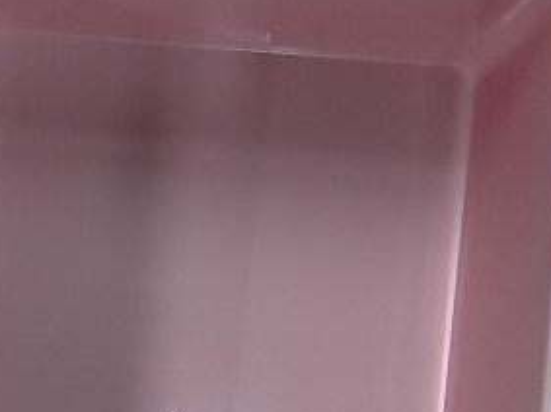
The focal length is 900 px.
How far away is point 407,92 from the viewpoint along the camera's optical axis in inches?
14.82

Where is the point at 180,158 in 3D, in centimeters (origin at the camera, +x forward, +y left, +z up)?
(37.4, 4.0, 2.0)

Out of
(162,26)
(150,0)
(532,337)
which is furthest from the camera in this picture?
(162,26)

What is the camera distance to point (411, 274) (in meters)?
0.371

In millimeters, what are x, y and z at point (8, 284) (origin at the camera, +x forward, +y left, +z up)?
(369, 112, -33)

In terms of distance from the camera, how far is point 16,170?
1.222ft

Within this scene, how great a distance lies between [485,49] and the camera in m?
0.353

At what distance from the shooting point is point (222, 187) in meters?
0.373

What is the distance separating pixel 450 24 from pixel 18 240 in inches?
7.52

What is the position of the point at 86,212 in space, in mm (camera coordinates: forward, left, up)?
(371, 79, -3)

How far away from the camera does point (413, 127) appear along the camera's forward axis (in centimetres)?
37.6

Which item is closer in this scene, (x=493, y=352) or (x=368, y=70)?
(x=493, y=352)

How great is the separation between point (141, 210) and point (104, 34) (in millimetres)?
75

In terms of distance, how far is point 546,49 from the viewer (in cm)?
30.3

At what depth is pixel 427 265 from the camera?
0.371m

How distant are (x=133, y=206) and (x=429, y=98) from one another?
0.129 m

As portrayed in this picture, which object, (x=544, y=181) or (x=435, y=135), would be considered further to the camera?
(x=435, y=135)

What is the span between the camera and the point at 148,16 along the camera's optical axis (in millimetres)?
351

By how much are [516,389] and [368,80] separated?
0.472 feet

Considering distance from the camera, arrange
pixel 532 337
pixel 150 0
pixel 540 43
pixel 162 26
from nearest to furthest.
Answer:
pixel 532 337, pixel 540 43, pixel 150 0, pixel 162 26

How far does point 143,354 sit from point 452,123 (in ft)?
0.520

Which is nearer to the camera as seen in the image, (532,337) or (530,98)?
(532,337)
